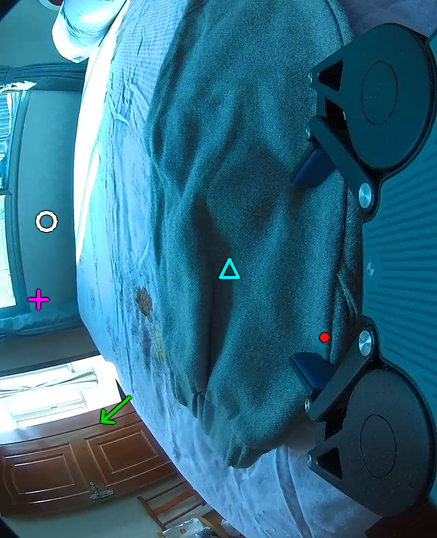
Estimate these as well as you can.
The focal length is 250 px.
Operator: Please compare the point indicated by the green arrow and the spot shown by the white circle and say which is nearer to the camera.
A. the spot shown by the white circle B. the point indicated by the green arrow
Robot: A
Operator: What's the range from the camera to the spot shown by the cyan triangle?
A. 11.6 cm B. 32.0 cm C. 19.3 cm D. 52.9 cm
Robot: C
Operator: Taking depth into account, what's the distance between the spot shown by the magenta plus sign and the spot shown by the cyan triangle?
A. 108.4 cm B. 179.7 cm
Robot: B
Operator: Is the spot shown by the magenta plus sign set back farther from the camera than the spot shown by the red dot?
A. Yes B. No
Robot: A
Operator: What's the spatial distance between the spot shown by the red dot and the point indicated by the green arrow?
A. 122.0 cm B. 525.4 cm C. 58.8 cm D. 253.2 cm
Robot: D
